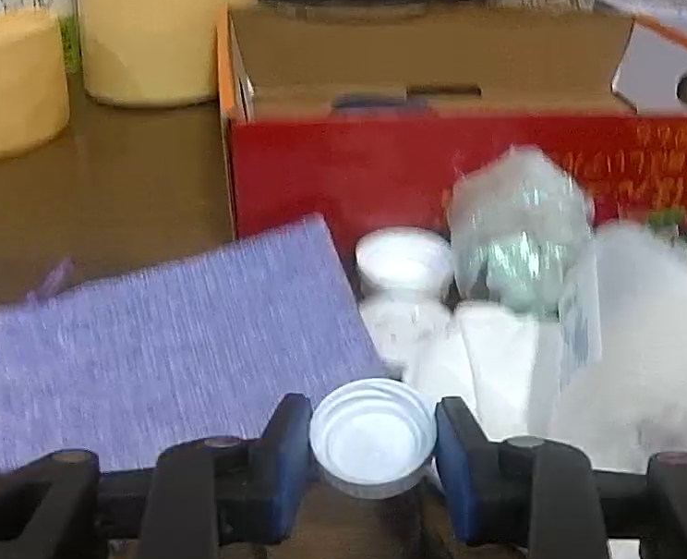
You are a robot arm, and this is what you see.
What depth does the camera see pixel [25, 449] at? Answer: It's about 19.3 cm away.
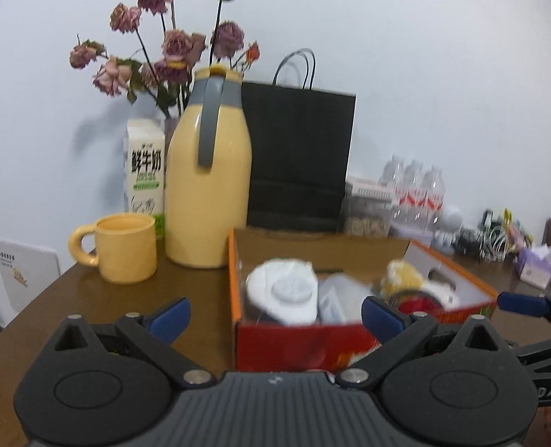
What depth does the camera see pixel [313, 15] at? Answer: It's about 51.7 cm away.
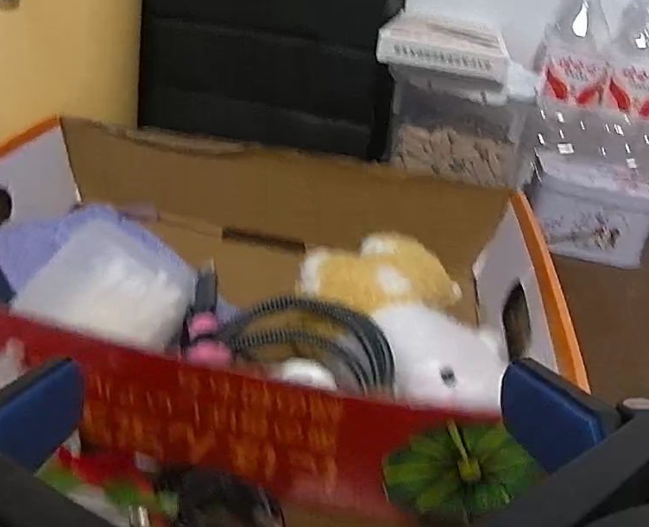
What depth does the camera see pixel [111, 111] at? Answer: It's about 46.7 cm away.
